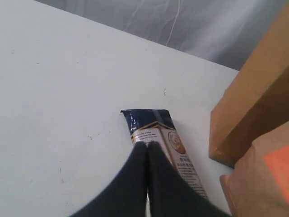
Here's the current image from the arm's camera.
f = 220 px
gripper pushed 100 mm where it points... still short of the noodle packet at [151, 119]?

Yes.

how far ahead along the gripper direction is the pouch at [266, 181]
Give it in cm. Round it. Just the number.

13

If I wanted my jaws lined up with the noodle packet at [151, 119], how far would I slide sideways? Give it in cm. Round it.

1 right

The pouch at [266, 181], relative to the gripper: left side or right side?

right

